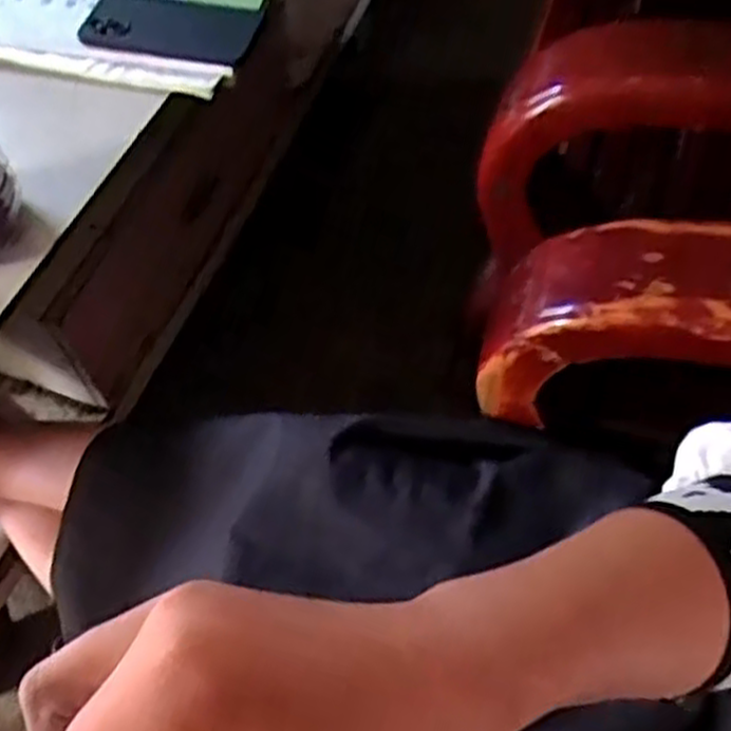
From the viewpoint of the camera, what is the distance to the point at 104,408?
37.02 inches

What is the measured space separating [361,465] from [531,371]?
0.406 ft

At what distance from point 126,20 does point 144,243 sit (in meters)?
0.334

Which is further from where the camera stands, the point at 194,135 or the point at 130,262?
the point at 194,135

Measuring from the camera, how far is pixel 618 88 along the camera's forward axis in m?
0.530

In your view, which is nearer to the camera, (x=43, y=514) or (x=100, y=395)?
(x=43, y=514)

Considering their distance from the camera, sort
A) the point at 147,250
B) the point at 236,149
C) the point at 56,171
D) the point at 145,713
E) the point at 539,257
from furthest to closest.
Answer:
the point at 236,149 > the point at 147,250 > the point at 56,171 > the point at 539,257 > the point at 145,713

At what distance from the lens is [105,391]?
3.065 feet

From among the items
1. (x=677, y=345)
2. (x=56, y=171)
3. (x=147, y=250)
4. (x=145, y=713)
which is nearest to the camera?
(x=145, y=713)

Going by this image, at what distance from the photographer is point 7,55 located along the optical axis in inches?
28.65

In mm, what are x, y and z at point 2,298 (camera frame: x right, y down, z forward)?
(-266, -49, 601)

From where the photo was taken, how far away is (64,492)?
0.692 m

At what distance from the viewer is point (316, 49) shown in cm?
127.4

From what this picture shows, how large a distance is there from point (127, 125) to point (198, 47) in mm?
97

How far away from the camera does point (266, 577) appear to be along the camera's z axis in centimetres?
51.2

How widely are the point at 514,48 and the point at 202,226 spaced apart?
531 mm

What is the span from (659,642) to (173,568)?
33.5cm

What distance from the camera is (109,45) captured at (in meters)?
0.737

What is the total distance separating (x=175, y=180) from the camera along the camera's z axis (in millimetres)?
1091

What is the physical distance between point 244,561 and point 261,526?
24mm

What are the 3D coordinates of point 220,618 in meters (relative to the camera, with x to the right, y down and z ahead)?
(-0.036, 0.063, 0.205)

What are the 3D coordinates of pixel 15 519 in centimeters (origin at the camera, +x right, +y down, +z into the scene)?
(-30.6, 13.4, 72.2)
